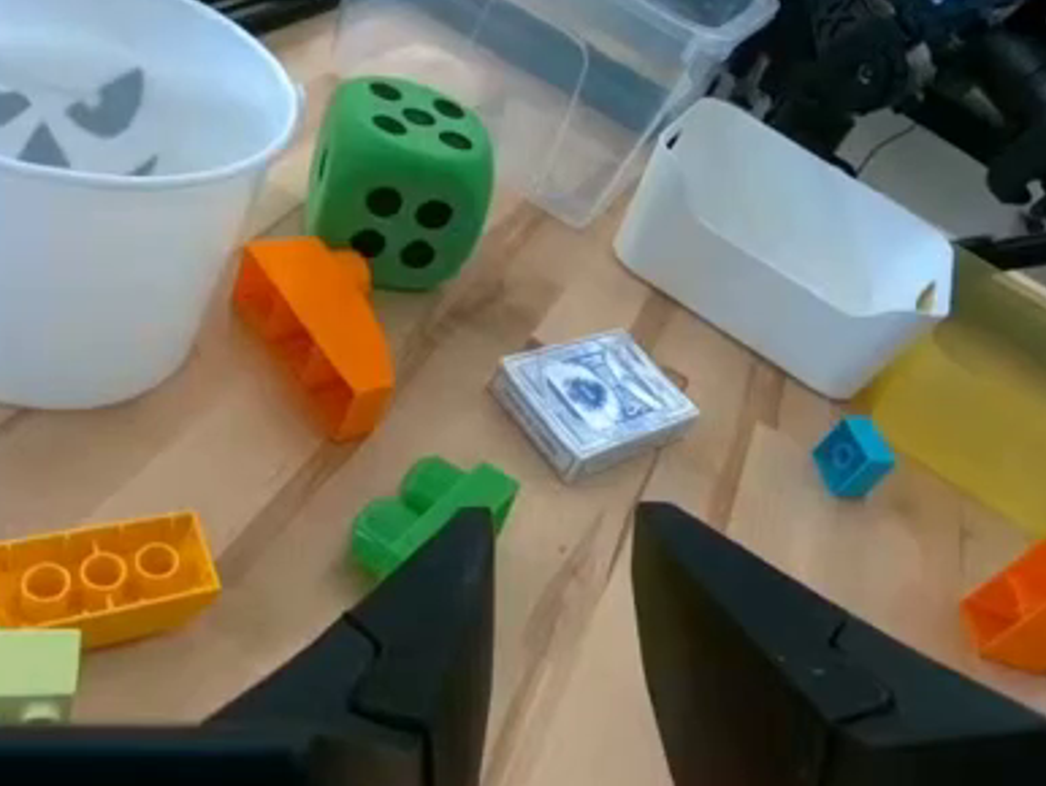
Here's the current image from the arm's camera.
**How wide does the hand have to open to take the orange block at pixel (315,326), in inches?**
Just about 1.9 inches.

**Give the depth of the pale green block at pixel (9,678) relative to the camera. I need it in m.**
Looks like 0.229 metres.

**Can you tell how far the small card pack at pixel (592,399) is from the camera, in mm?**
Looks like 423 millimetres.

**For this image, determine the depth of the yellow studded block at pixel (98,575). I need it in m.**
It's roughly 0.274 metres from the lens.

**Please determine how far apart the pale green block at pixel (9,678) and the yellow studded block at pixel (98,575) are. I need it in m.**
Around 0.049 metres, point to point.

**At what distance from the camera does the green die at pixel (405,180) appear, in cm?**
40.8 centimetres or so.

